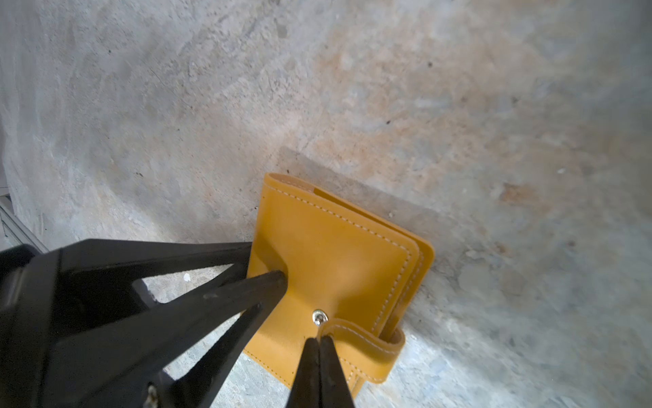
| true distance the spot at <65, 78> to the spot at <248, 395> | 306 millimetres. |
| true distance the spot at <259, 246> to the spot at <244, 290> | 26 millimetres. |
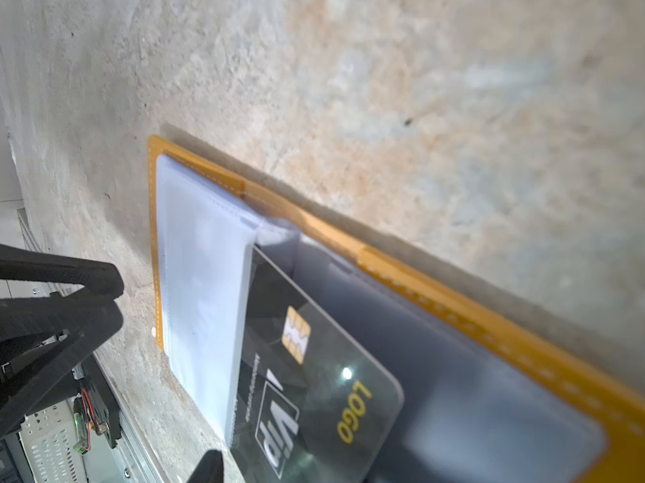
| true distance the spot at <258, 465> to the spot at <434, 159> | 102 millimetres. |
| true distance the spot at <39, 443> to the spot at <303, 158> | 673 millimetres. |
